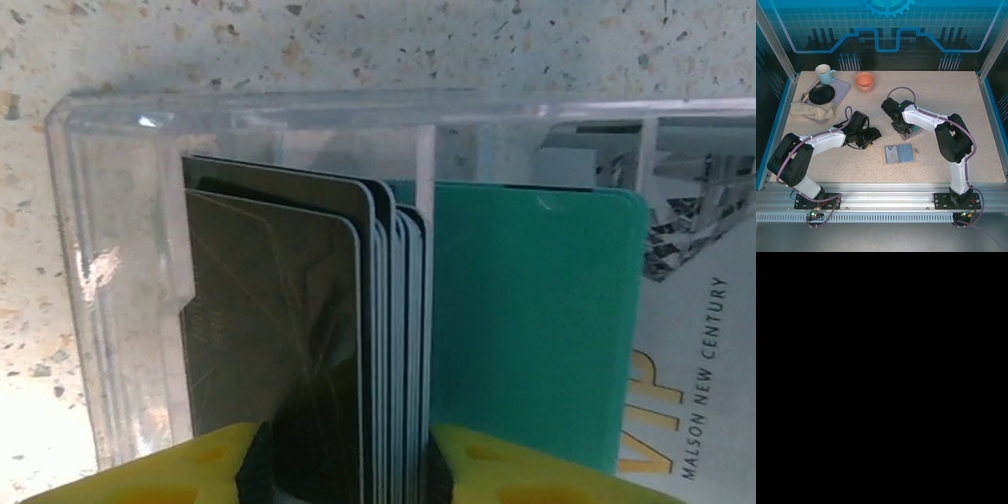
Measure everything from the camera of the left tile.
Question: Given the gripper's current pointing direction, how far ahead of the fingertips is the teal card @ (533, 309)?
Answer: 0.009m

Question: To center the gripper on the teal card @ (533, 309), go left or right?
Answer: right

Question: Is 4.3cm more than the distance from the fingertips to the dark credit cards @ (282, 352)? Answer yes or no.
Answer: yes

